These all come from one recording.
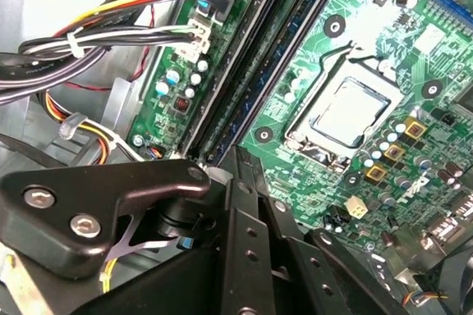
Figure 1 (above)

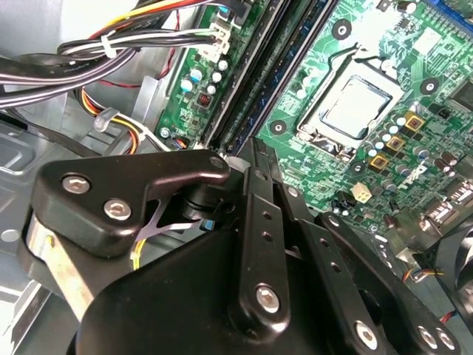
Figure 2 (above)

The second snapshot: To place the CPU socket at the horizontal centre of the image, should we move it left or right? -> left
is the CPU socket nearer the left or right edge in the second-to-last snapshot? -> right
